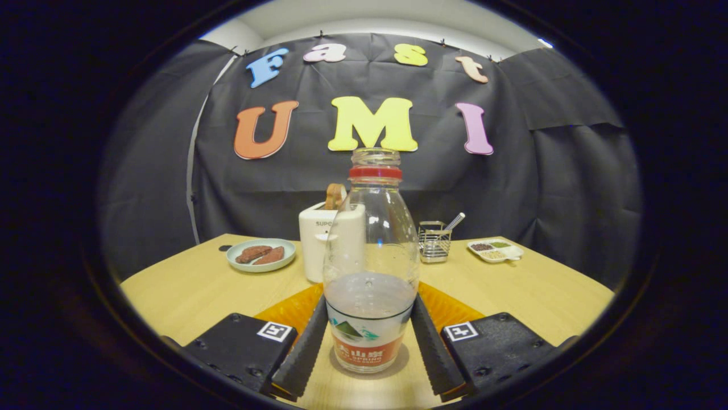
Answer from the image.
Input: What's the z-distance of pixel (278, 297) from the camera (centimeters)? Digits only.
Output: 25.9
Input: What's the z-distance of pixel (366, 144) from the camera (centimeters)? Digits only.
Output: 65.6
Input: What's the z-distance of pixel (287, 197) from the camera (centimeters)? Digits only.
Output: 66.0
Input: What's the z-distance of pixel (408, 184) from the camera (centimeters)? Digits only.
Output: 66.8
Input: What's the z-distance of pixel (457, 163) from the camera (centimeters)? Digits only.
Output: 66.9
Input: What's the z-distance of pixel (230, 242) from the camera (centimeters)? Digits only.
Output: 50.8
